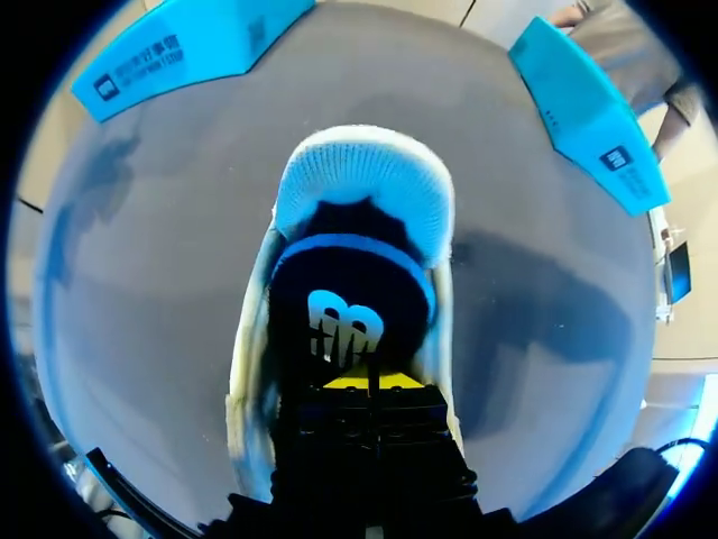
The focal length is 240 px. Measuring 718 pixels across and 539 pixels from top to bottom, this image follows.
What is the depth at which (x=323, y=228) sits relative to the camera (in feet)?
0.204

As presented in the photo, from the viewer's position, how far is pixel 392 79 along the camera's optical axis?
0.189m

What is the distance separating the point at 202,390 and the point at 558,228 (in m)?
0.376

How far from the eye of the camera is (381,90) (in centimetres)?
18.4

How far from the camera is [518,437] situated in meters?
0.171

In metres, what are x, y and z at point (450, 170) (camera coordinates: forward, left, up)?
(0.184, -0.066, 0.093)

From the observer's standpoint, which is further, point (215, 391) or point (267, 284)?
point (215, 391)

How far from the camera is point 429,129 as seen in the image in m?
0.186

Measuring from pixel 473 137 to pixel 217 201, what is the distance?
0.243 m

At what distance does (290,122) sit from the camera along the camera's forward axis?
164 mm

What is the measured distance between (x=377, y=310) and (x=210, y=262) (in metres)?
0.139

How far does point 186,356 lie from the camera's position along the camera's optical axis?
12.9cm

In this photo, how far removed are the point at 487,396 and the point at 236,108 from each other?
0.354m

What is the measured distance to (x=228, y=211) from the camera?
14.7 centimetres

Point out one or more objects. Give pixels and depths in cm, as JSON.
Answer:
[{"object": "black insole", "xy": [350, 282], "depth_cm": 6.8}]

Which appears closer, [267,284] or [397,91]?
[267,284]

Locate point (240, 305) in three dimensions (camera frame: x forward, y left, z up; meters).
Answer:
(0.143, 0.092, -0.020)

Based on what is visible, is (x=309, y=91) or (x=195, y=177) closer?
(x=195, y=177)
